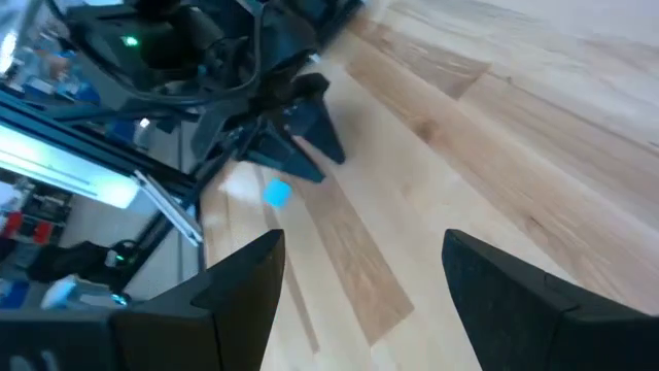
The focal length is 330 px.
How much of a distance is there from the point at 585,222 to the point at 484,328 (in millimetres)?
150

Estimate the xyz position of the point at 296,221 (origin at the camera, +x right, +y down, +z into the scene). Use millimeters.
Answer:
(-42, 35, 373)

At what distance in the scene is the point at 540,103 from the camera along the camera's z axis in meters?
0.24

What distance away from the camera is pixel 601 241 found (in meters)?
0.18

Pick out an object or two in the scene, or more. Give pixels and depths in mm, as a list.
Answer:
- cyan cube (275, 193): 413 mm

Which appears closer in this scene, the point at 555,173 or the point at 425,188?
the point at 555,173

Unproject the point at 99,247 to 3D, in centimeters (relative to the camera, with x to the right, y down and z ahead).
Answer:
(-45.6, 11.3, 64.4)

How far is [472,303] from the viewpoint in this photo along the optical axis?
0.287 feet

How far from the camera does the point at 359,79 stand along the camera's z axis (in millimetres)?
409

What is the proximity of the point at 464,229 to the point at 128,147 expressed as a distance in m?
0.52

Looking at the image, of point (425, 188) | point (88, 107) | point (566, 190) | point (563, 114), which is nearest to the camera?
point (566, 190)

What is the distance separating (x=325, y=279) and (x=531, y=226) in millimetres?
174

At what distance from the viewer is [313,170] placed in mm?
301

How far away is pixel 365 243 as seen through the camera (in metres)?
0.29

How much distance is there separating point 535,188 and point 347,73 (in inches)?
11.39

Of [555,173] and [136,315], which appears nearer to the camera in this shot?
[136,315]

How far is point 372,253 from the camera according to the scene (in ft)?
0.93

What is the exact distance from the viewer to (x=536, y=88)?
0.799ft
